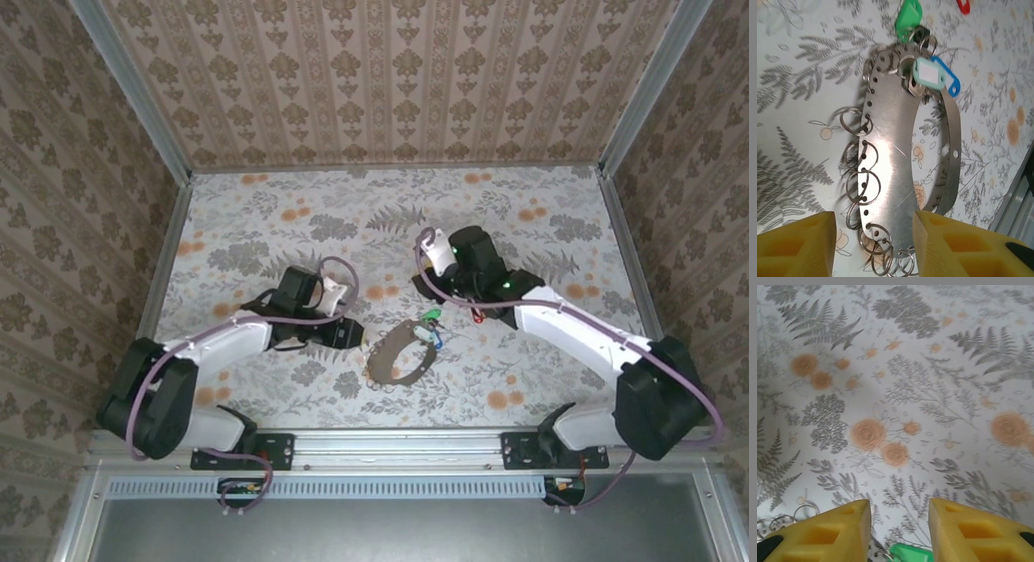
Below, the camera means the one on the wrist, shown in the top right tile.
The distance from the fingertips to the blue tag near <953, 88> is 6.8in.
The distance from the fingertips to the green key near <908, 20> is 6.9in.
